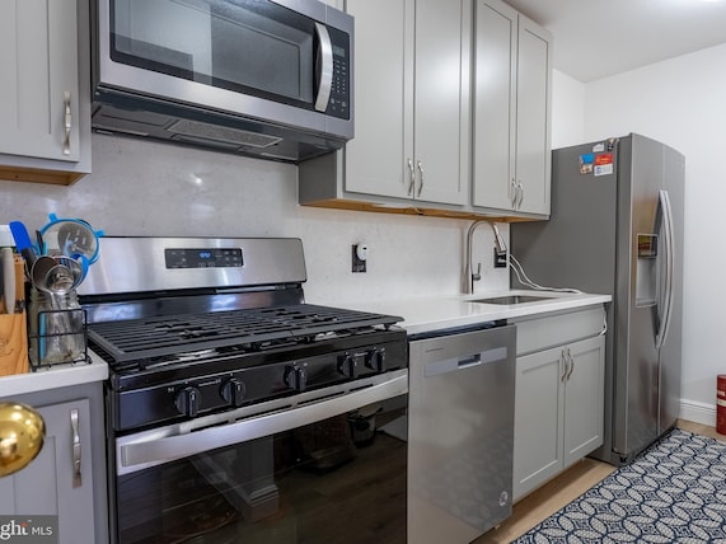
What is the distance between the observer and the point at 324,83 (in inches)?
59.1

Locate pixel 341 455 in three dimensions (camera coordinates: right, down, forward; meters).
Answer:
(-0.06, 0.50, 1.28)

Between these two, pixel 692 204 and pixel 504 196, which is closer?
pixel 504 196

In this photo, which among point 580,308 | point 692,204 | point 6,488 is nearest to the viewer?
point 6,488

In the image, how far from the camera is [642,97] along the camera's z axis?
10.7 feet

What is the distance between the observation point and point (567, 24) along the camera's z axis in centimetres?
263

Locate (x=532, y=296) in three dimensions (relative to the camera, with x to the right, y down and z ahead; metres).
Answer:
(0.95, 0.14, 2.62)

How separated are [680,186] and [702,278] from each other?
638 mm

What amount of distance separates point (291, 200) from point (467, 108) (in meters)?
0.92

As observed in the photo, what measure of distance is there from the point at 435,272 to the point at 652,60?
2.25 meters

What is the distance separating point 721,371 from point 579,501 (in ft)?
5.27

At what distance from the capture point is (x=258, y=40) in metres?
1.41

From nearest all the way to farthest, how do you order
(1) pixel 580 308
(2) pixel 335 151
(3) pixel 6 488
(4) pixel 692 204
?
(3) pixel 6 488
(2) pixel 335 151
(1) pixel 580 308
(4) pixel 692 204

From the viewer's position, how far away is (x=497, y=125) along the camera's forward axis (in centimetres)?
231

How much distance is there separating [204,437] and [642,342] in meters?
2.41

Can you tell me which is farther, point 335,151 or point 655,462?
point 655,462

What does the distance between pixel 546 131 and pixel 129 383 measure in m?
2.48

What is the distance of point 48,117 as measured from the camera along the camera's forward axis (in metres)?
1.14

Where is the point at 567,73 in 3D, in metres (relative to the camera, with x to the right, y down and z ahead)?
(1.48, -1.44, 3.37)

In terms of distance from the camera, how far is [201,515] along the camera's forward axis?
1029mm

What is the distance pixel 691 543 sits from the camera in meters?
1.79

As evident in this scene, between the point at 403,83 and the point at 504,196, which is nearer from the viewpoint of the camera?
the point at 403,83

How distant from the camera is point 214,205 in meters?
1.70
